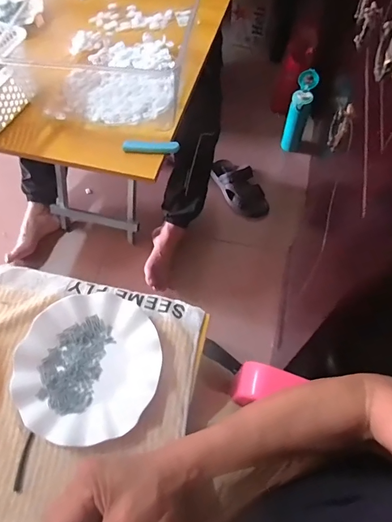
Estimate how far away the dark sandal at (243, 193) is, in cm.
121.8
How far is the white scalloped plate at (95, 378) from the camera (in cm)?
47.1
